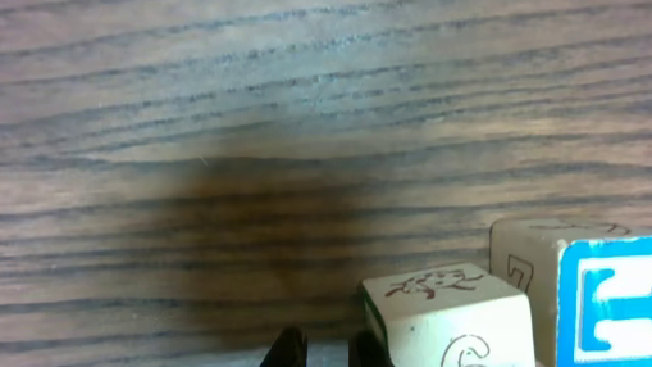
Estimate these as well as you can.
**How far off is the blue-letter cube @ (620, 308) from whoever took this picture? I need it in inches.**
3.3 in

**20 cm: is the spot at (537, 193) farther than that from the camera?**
no

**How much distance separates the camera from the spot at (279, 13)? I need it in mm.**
106 mm

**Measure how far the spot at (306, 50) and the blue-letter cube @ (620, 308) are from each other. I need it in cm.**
9.3 cm

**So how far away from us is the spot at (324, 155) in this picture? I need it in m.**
0.108 m

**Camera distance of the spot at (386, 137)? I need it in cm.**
10.9 cm

